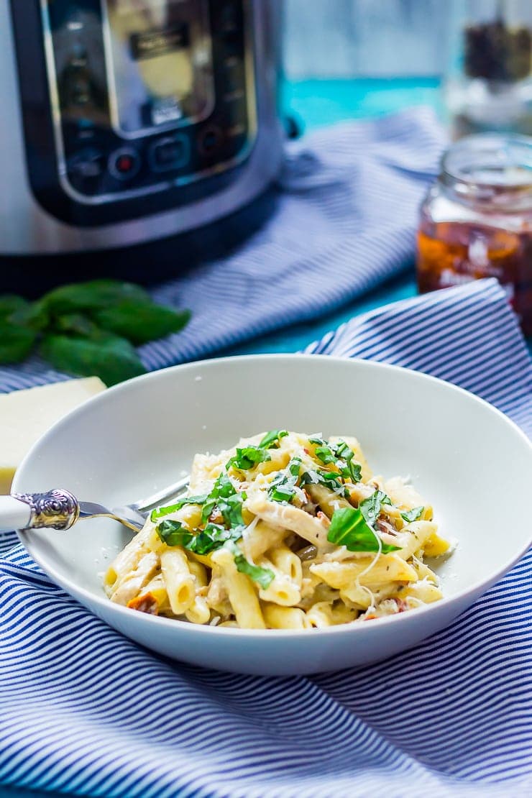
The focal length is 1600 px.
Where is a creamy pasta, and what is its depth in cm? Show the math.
Location: (282, 540)
Opposite edges: (116, 557), (437, 528)
Span in the image = √((437 - 116)² + (557 - 528)²) = 322 px
True span ≈ 14.6 cm
Distance = focal length × true span / span in the image = 1600 × 14.6 / 322 = 72.5 cm
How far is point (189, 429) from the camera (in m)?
0.855
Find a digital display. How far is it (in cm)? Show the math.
Location: (159, 42)
Opposite edges: (131, 49), (187, 35)
Span in the image = √((187 - 131)² + (49 - 35)²) = 58 px
True span ≈ 3.7 cm
Distance = focal length × true span / span in the image = 1600 × 3.7 / 58 = 102.1 cm
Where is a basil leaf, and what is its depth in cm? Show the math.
Location: (93, 296)
Opposite edges: (42, 301), (147, 291)
Span in the image = √((147 - 42)² + (301 - 291)²) = 105 px
True span ≈ 6.4 cm
Distance = focal length × true span / span in the image = 1600 × 6.4 / 105 = 97.5 cm
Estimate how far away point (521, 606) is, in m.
0.750
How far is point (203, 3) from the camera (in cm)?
101.4
